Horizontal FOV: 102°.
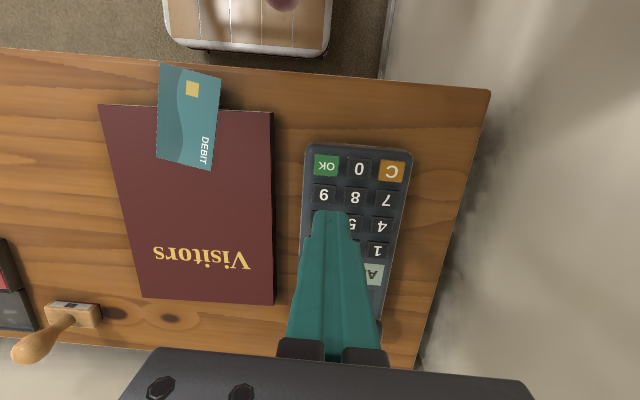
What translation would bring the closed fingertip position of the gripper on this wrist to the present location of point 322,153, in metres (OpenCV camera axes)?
(-0.005, -0.056, 0.066)

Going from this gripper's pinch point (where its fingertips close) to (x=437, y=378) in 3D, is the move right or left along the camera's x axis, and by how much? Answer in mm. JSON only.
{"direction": "right", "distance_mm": 18}

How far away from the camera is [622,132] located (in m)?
0.161

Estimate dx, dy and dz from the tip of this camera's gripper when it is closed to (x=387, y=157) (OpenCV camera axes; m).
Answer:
(0.053, -0.052, 0.065)

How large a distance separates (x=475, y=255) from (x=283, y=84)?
0.912ft

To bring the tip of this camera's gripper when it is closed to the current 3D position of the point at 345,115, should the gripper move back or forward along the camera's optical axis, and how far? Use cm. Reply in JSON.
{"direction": "forward", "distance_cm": 8.6}

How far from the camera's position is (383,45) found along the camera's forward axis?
0.914m

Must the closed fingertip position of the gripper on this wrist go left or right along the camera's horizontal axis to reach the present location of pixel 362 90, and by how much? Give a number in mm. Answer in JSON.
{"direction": "right", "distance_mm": 33}

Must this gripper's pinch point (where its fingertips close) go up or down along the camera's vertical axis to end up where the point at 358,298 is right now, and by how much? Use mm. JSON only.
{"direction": "down", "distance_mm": 20}

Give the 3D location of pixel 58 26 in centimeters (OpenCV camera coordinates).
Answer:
(-96.2, -63.8, 96.2)

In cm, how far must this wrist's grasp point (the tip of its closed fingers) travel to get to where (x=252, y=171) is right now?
12.2

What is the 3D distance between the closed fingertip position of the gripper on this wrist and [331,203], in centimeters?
7.7

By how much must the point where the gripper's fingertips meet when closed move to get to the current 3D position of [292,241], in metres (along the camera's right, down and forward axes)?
(-0.039, 0.034, 0.136)

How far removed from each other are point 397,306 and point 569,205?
20.8 centimetres

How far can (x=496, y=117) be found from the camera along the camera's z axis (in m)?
0.283

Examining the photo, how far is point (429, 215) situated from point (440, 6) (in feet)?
1.367

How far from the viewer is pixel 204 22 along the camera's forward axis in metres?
0.775

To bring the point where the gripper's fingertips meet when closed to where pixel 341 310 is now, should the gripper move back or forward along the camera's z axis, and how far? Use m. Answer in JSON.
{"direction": "back", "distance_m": 0.082}

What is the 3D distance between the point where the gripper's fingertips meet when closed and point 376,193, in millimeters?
87

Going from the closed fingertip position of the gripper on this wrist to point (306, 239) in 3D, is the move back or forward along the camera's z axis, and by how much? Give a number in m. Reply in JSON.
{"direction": "back", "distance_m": 0.041}
